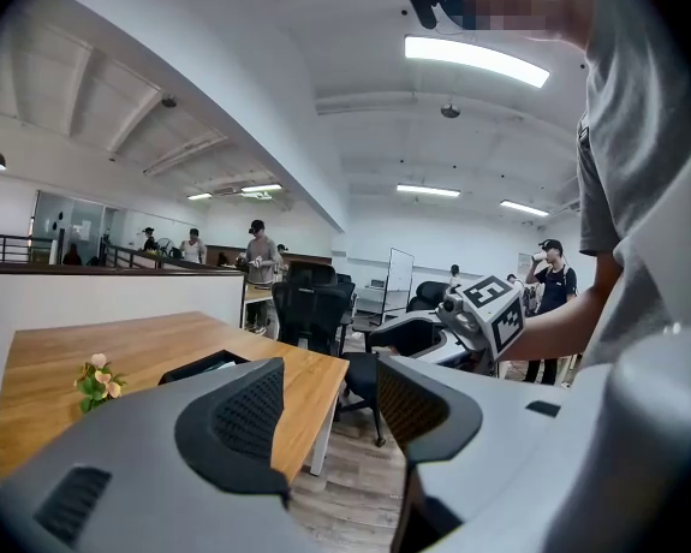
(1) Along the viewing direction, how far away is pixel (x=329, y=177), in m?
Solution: 3.050
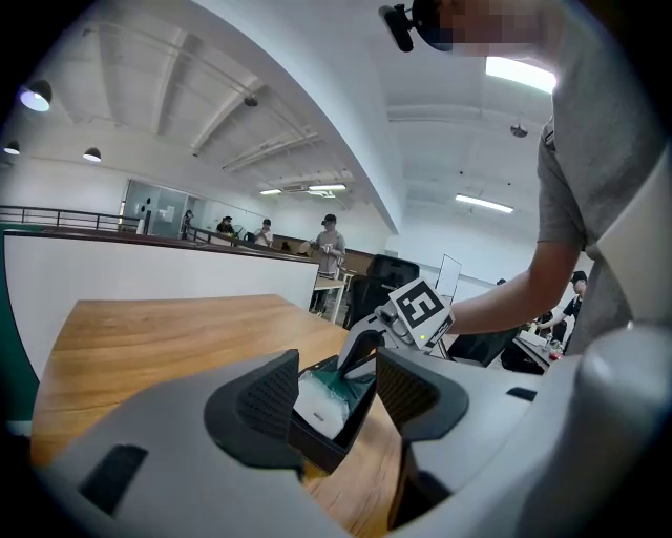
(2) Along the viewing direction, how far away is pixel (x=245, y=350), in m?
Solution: 0.406
